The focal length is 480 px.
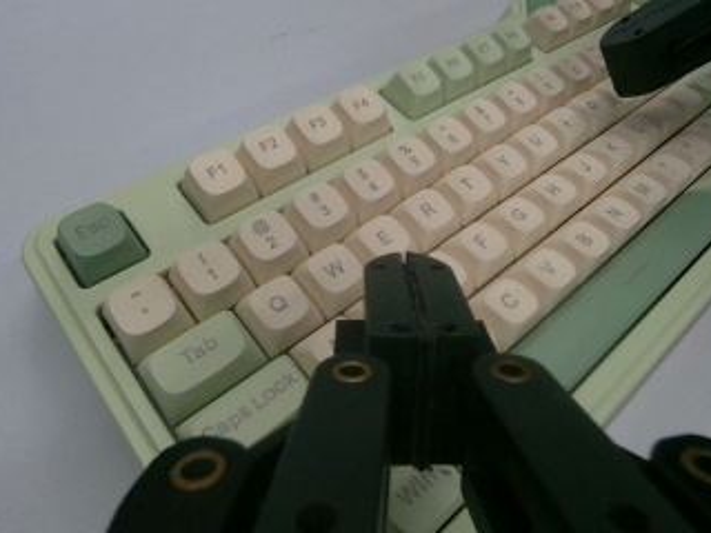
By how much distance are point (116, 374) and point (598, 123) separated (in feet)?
0.622

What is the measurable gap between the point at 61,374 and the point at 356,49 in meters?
0.206

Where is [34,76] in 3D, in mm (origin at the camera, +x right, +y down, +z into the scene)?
(-150, -89, 223)

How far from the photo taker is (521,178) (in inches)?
6.61

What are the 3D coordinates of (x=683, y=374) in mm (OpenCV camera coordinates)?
(110, 36, 161)

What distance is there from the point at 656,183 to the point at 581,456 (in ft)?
0.503

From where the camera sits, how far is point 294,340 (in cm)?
12.7

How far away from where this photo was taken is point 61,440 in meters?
0.133

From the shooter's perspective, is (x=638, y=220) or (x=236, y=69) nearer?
(x=638, y=220)

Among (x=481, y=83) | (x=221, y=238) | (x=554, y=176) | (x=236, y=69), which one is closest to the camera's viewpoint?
(x=221, y=238)

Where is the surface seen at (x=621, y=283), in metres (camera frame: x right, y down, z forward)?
(0.080, 0.005, 0.145)

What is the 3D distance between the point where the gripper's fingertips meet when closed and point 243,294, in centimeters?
4.4

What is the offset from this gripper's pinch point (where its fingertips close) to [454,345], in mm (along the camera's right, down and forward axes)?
(6, 5, -39)

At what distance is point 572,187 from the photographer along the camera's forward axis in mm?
165

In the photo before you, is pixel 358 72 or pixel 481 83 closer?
pixel 481 83

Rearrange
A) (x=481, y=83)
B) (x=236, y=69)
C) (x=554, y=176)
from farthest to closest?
(x=236, y=69)
(x=481, y=83)
(x=554, y=176)

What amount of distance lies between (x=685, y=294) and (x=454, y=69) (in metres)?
0.114

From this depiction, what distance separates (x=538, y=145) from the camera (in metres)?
0.176

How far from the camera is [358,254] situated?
0.142 metres

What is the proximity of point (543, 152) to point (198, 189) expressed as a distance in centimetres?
12.0

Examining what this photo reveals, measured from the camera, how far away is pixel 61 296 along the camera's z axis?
128mm

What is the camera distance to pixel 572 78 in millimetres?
198

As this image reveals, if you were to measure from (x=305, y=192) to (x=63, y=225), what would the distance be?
0.066 m

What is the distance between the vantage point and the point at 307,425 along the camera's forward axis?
0.060 metres

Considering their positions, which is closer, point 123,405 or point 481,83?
point 123,405

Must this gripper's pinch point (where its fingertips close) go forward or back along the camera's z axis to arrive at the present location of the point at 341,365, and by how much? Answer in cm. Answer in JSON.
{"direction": "back", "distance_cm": 4.2}

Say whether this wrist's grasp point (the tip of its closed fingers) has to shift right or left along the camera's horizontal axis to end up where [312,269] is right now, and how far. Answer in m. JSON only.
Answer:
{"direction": "left", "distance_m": 0.021}
